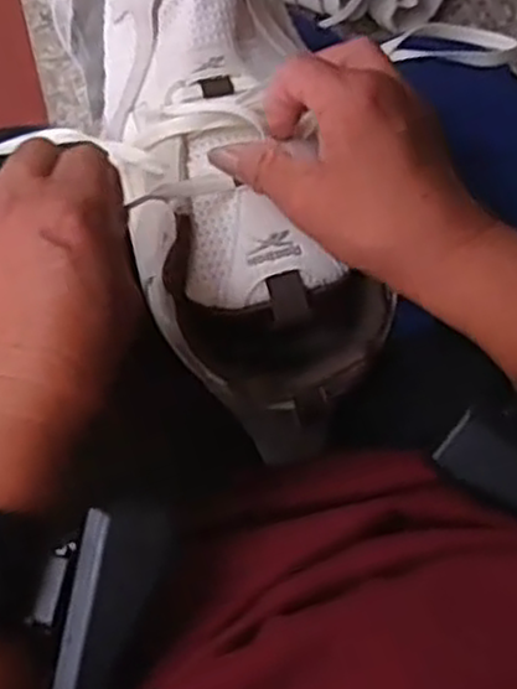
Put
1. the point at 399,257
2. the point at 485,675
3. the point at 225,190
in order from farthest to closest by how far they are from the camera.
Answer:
the point at 225,190
the point at 399,257
the point at 485,675

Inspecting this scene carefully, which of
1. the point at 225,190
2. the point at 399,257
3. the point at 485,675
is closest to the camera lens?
the point at 485,675

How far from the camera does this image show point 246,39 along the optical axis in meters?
0.438

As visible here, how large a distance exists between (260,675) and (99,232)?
0.524ft

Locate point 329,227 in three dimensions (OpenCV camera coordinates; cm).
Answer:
(2.8, -4.8, 36.6)

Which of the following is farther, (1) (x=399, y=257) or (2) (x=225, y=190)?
(2) (x=225, y=190)

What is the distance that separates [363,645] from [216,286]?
0.168 metres

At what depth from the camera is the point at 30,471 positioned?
305 millimetres

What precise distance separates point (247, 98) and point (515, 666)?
257 millimetres

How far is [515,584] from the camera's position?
314 millimetres

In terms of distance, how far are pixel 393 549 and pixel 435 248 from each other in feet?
0.376

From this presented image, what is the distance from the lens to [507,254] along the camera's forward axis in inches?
13.90

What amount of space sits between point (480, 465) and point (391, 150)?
12.6 centimetres

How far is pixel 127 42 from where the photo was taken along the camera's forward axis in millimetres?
456

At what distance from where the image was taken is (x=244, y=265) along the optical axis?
40.2 cm

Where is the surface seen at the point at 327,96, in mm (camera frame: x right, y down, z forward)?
(28, -102, 362)

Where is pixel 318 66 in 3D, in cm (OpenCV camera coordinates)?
(2.5, -11.7, 36.9)

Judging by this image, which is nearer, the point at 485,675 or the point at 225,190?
the point at 485,675

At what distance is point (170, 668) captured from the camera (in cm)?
31.0

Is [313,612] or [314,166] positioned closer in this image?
[313,612]

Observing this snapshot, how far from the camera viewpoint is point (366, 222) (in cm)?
36.1

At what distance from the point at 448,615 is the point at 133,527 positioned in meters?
0.106

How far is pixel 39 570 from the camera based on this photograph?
1.026ft
